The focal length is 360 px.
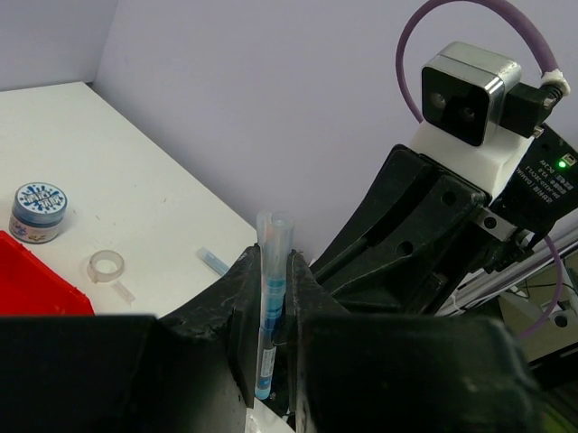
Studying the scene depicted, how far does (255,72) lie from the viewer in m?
0.732

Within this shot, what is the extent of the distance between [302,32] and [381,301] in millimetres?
619

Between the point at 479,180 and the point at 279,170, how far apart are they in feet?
2.107

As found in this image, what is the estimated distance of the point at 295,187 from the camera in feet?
2.682

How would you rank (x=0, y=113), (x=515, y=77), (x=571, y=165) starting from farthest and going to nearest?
(x=0, y=113)
(x=571, y=165)
(x=515, y=77)

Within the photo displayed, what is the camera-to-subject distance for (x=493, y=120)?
175mm

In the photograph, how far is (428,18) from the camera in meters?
0.581

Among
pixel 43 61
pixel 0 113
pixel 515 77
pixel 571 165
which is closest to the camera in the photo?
pixel 515 77

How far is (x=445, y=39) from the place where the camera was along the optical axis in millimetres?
586

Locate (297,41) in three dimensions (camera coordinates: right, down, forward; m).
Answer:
(0.016, -0.343, 0.677)

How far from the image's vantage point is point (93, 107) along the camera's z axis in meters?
0.801

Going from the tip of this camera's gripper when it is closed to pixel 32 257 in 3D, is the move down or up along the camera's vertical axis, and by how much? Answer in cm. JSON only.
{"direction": "down", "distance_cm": 3.1}

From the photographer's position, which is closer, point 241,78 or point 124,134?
point 241,78

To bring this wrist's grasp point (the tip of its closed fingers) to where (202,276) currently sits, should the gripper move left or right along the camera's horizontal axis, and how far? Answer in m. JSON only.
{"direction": "left", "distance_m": 0.158}

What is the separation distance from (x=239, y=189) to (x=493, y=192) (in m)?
0.726

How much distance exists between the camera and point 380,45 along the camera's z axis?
631mm

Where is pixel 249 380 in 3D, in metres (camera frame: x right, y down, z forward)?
(-0.011, 0.044, 0.096)

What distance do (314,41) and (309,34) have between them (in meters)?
0.015

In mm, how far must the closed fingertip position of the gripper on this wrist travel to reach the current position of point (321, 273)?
43

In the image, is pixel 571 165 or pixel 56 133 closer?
pixel 571 165

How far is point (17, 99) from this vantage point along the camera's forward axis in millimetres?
690

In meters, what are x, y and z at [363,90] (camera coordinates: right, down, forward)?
(0.142, -0.247, 0.676)

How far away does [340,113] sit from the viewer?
71.0 cm

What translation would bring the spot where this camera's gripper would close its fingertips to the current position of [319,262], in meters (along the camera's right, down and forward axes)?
(0.022, 0.006, 0.038)

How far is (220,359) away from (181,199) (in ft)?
2.473

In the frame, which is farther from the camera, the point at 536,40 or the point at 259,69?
the point at 259,69

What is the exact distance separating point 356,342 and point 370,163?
732 mm
